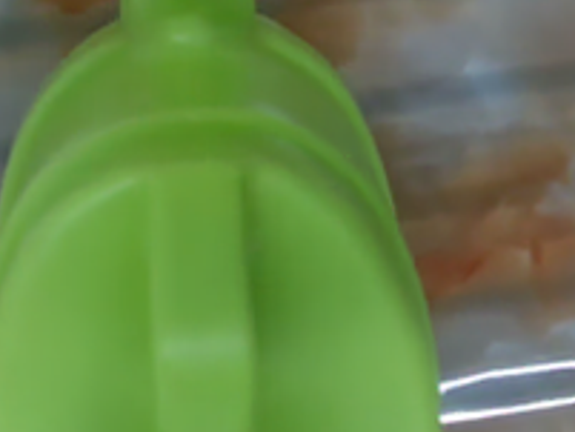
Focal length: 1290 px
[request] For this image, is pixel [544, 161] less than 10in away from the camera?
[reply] No.
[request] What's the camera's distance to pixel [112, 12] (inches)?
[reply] 16.0in.
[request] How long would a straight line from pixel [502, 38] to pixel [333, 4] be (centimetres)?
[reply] 5.9cm.
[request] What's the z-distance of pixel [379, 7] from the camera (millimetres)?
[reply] 421mm.
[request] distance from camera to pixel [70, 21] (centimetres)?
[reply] 40.4cm.
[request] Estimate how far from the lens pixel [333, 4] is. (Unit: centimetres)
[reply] 41.8cm.
